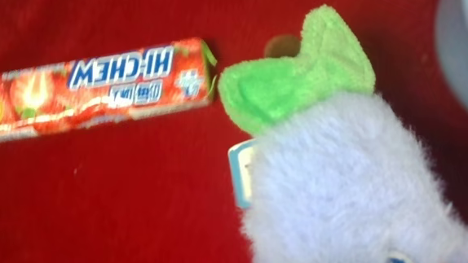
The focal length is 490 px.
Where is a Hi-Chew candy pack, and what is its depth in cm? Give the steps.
Position in the image: (80, 90)
Edge pixels: (77, 61), (88, 127)
Size in the image = √((88 - 77)² + (127 - 61)²) = 67 px
Physical size ≈ 3.2 cm
Distance from the camera = focal length × physical size / size in the image = 490 × 3.2 / 67 = 23.4 cm
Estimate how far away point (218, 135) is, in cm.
24.1
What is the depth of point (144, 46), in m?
0.25
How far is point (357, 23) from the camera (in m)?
0.25
